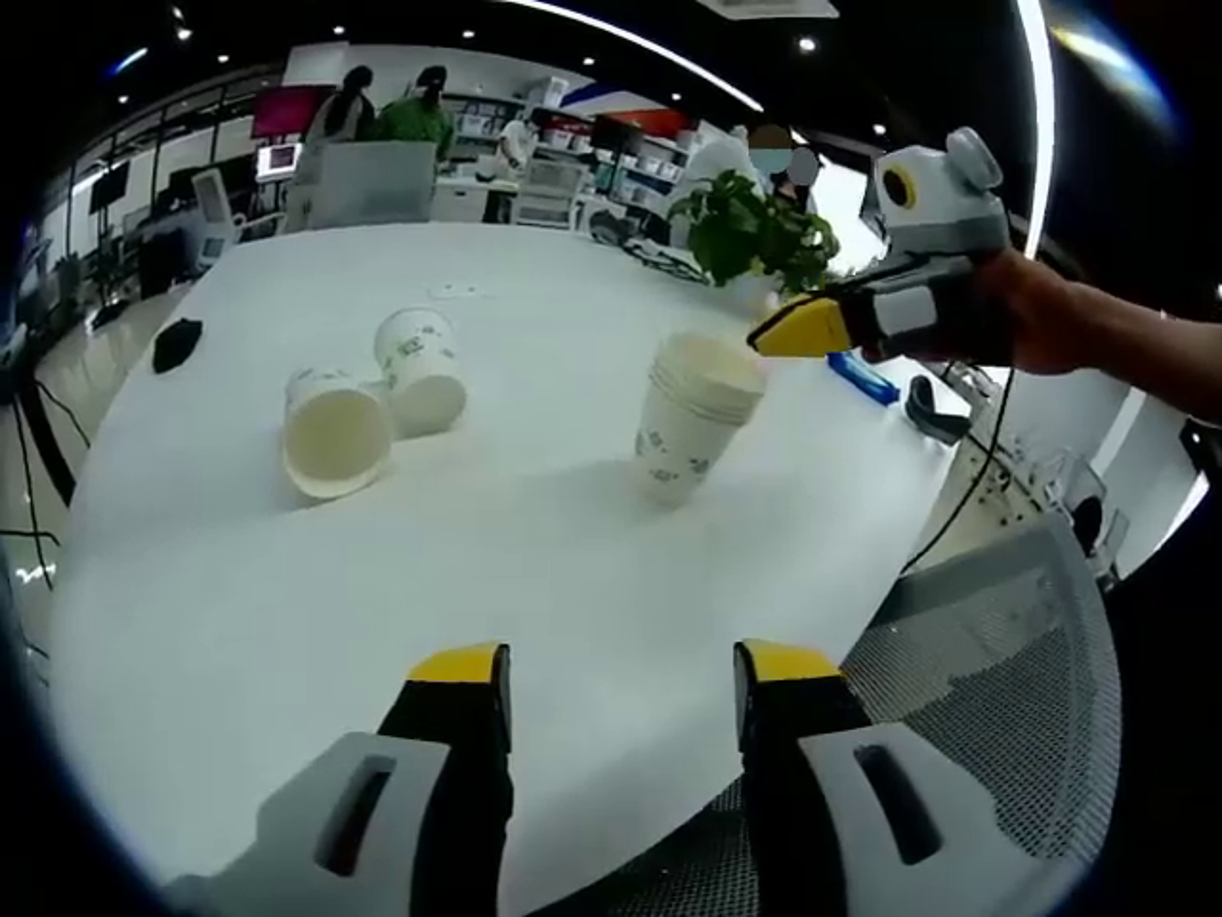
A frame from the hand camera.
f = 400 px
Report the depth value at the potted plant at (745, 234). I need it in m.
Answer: 0.670
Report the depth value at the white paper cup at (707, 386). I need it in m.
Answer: 0.224
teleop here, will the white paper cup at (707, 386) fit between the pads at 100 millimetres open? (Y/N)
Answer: Y
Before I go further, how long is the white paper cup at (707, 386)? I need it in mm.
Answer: 119
